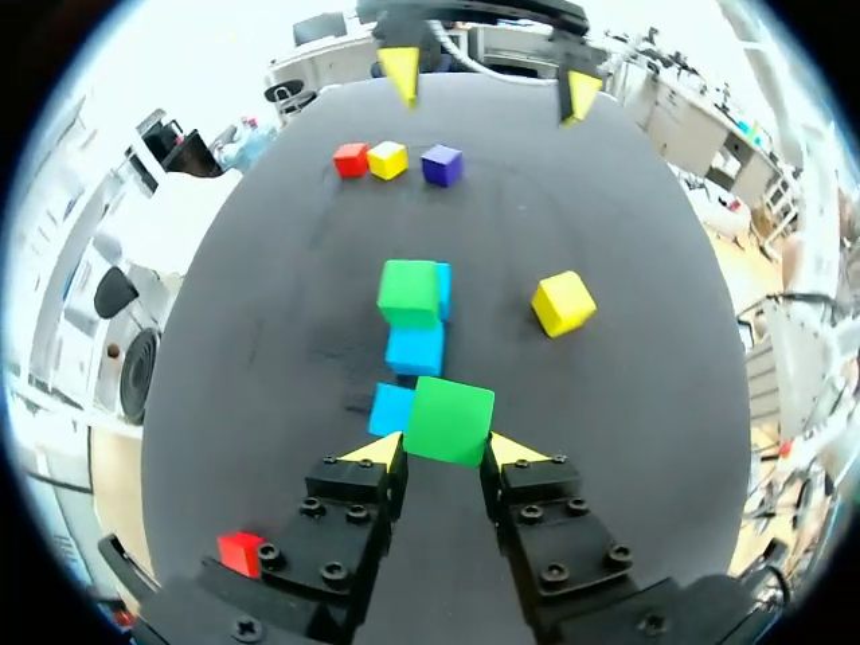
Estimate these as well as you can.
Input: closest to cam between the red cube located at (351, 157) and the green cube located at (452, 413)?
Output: green cube
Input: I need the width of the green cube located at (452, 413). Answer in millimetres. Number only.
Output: 30
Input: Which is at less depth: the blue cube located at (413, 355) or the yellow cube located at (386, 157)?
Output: blue cube
